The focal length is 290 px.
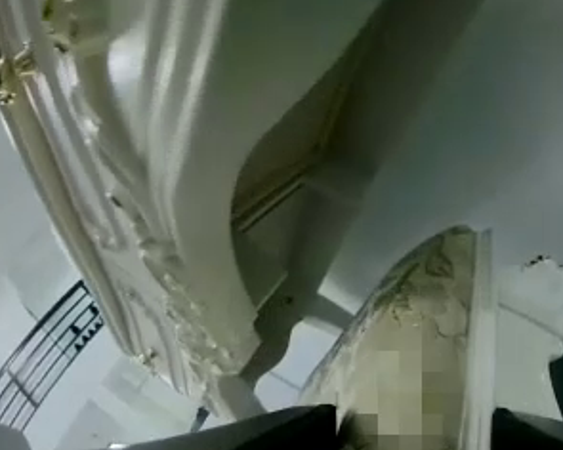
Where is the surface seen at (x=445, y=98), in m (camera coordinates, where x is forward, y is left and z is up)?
(0.403, -0.242, 0.216)

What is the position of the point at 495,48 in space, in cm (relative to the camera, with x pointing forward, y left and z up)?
(31.7, -27.6, 27.6)

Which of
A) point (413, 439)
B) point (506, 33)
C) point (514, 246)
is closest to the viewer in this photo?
point (413, 439)

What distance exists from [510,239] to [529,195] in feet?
0.342

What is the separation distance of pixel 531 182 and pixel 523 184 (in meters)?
0.014

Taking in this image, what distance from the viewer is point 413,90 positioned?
42.8cm

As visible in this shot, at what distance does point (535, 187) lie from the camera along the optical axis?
36.4 cm

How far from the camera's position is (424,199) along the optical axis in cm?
51.4

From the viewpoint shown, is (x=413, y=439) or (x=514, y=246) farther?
(x=514, y=246)

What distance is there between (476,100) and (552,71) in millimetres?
126

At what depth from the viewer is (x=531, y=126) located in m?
0.329

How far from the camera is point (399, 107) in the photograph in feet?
1.501

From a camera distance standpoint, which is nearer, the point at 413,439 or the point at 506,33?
the point at 413,439

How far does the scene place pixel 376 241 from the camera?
63.8 cm

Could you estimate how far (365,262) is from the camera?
0.694 metres

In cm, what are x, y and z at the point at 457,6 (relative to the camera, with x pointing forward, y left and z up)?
(32.3, -21.2, 33.0)

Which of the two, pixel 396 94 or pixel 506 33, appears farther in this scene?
pixel 396 94

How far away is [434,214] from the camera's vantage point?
0.518 meters

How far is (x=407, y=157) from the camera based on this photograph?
49.7cm

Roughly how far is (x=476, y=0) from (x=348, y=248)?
0.570m

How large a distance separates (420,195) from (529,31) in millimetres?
339

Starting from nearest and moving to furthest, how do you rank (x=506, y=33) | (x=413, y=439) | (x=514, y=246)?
(x=413, y=439), (x=506, y=33), (x=514, y=246)

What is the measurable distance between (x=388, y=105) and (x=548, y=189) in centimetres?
31.9
